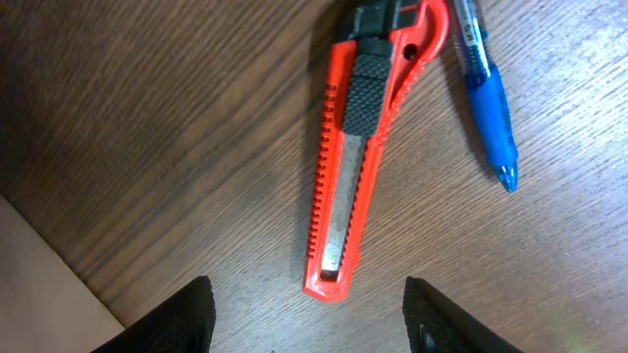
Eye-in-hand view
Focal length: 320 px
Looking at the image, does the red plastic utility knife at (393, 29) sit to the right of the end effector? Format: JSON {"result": true}
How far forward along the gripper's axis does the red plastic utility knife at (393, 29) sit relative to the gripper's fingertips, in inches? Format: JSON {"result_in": 1.7}
